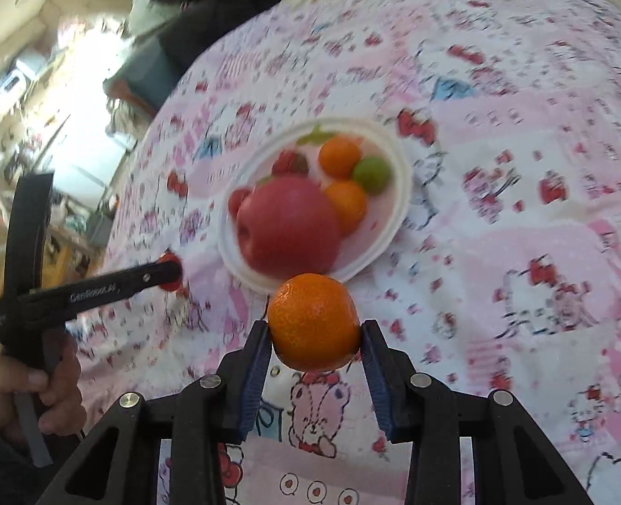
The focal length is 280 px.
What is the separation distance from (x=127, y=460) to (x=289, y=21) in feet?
2.68

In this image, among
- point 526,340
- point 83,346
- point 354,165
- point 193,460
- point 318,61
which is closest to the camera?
point 193,460

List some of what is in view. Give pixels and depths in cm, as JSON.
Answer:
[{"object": "plate", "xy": [397, 200], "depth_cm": 21.9}]

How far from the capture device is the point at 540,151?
6.71 inches

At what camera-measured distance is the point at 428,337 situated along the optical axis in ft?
0.56

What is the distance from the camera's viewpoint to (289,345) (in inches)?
4.32

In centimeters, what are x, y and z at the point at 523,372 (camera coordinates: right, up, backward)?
(13.1, -7.3, -12.4)

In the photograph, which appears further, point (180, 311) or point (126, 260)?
point (126, 260)

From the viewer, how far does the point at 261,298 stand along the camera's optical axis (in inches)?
9.92

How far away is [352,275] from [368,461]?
0.13m

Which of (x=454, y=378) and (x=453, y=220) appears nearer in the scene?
(x=454, y=378)

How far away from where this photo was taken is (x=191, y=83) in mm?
447

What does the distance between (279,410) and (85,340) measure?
314 millimetres

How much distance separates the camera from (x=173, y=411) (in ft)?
0.21

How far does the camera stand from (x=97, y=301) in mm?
134

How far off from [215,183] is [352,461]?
34.1 cm

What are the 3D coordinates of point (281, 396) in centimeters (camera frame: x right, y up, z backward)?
(-2.1, -10.5, -18.7)

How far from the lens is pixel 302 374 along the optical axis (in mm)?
192
